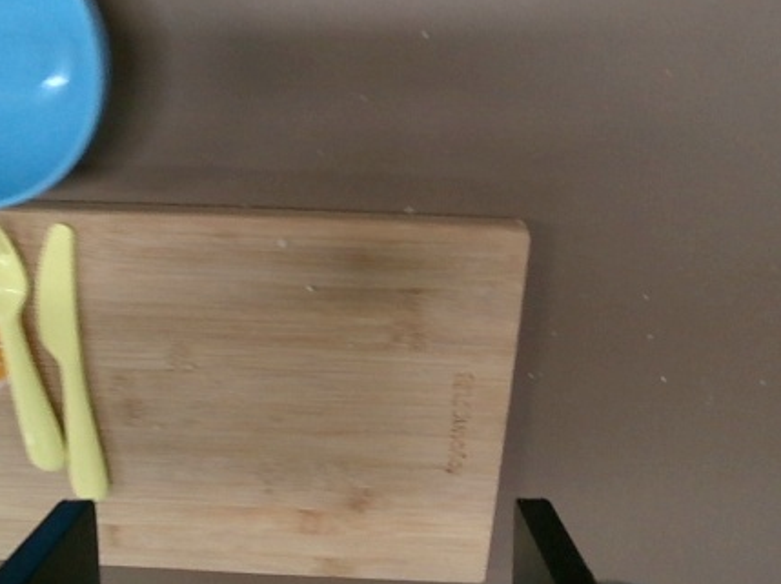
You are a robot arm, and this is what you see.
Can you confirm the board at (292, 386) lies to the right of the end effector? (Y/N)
N

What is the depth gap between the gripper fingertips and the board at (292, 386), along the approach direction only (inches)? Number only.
8.8

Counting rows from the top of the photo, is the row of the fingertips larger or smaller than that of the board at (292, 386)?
larger

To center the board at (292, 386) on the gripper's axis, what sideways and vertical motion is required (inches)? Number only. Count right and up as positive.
(-0.9, -1.3)

